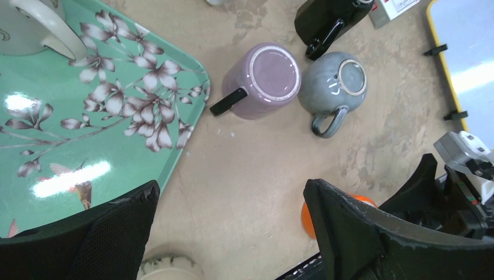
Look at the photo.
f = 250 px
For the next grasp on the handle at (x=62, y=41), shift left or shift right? Left!
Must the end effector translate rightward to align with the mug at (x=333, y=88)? yes
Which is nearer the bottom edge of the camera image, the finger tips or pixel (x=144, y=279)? Pixel (x=144, y=279) is nearer the bottom of the camera image than the finger tips.
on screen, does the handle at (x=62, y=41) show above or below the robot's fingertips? The handle at (x=62, y=41) appears above the robot's fingertips in the image.
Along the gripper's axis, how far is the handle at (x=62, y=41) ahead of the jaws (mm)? 140 millimetres ahead.
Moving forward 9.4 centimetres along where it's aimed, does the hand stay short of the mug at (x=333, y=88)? yes
